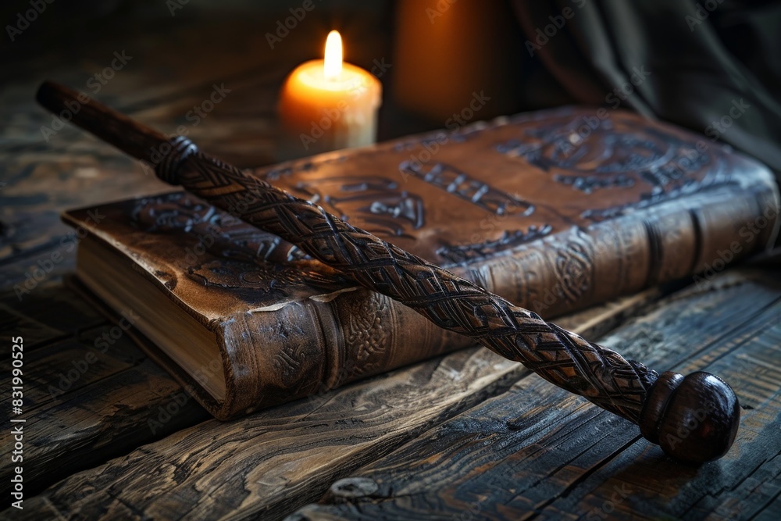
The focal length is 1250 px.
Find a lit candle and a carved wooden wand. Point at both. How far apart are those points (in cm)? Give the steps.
Lit candle: at (327, 105), depth ≈ 63.3 cm
Carved wooden wand: at (436, 290), depth ≈ 46.2 cm
Offset in the image plane ≈ 10.2 cm
Depth offset = 63.3 - 46.2 = 17.1 cm
Distance = sqrt(offset in the image plane^2 + depth offset^2) = sqrt(10.2^2 + 17.1^2) = 19.9 cm
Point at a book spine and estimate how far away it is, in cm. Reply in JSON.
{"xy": [320, 347], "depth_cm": 47.8}
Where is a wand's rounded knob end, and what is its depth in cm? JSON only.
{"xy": [691, 416], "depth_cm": 43.5}
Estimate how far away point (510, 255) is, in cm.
53.1
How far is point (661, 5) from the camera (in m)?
0.779
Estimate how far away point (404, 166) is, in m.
0.611
